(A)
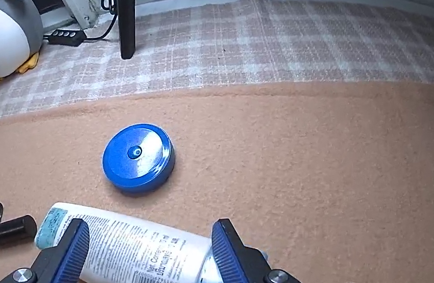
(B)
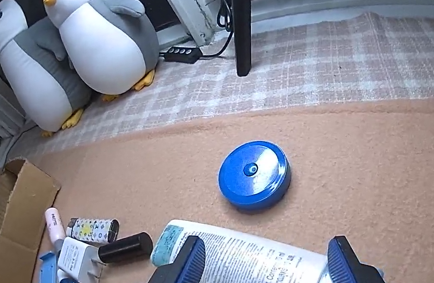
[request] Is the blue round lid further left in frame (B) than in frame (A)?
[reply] No.
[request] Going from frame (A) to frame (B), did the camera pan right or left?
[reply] Left.
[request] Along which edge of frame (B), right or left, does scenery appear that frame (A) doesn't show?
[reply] Left.
